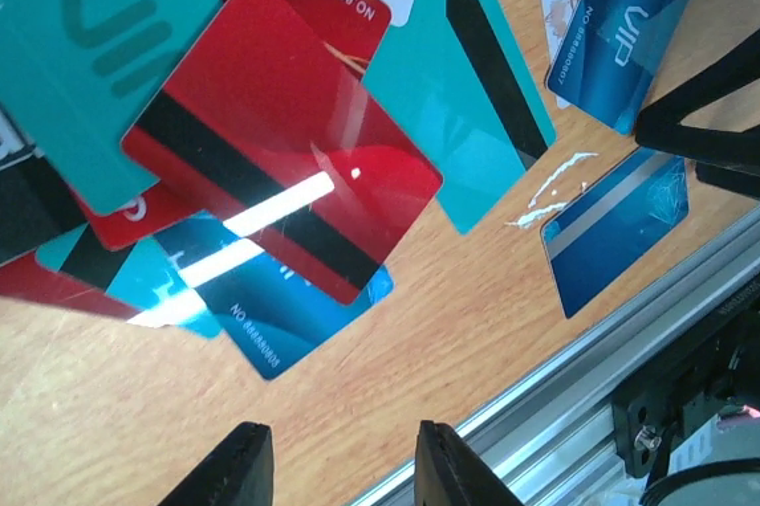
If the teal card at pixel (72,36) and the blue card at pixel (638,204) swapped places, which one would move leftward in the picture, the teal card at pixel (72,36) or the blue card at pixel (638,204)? the blue card
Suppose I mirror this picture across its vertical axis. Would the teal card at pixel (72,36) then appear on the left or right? right
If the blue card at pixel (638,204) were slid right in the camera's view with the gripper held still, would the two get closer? no
